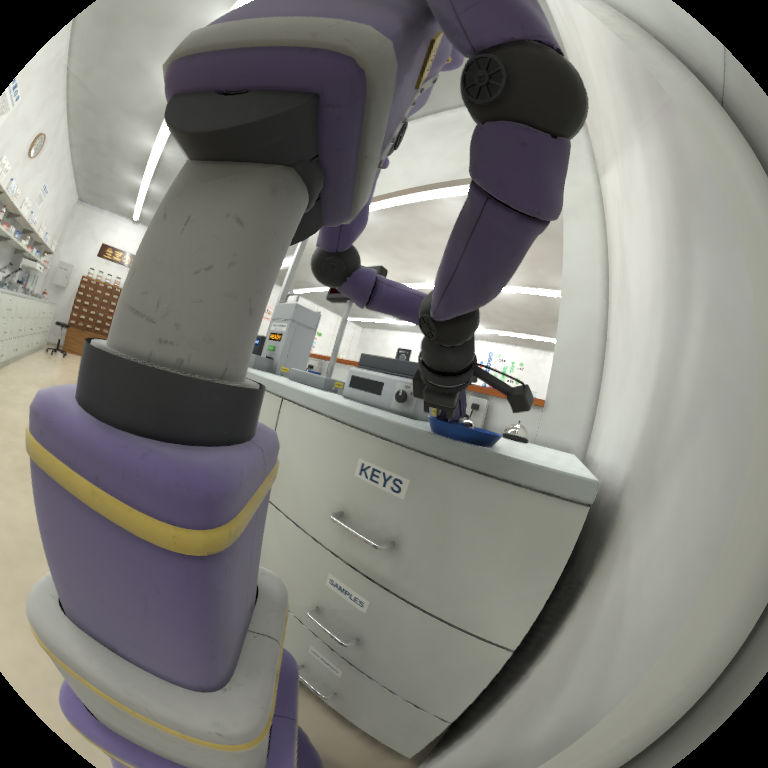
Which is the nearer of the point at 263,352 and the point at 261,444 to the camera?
the point at 261,444

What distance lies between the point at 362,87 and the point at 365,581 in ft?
1.892

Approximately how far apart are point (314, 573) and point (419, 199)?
10.413 ft

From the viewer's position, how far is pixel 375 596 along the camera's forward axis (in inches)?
15.44

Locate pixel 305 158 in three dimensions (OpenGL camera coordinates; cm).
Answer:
(-4.5, 12.8, -12.5)

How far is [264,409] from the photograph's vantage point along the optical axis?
65.0 centimetres

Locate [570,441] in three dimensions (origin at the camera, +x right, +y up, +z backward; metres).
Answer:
(0.620, -0.191, -0.811)

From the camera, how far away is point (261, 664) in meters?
0.118

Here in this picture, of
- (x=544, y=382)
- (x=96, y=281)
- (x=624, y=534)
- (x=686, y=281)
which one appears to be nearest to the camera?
(x=686, y=281)

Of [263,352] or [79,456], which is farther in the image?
[263,352]

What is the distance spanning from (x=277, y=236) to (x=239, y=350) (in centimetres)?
6.6

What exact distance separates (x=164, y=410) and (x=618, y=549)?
38.0 centimetres

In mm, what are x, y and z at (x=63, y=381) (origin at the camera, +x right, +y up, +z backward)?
(-3782, 30, -1887)

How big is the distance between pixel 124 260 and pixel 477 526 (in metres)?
7.165

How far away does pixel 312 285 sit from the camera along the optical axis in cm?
668.9

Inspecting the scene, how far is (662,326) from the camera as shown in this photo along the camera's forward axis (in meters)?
0.212

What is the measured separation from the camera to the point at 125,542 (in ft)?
0.237

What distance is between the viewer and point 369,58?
0.072m

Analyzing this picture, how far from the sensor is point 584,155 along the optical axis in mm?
850

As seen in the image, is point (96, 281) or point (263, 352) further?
point (96, 281)

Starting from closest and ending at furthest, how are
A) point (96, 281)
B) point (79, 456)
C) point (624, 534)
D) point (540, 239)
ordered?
point (79, 456)
point (624, 534)
point (540, 239)
point (96, 281)

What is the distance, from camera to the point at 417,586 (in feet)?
1.175

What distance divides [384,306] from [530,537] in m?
0.405
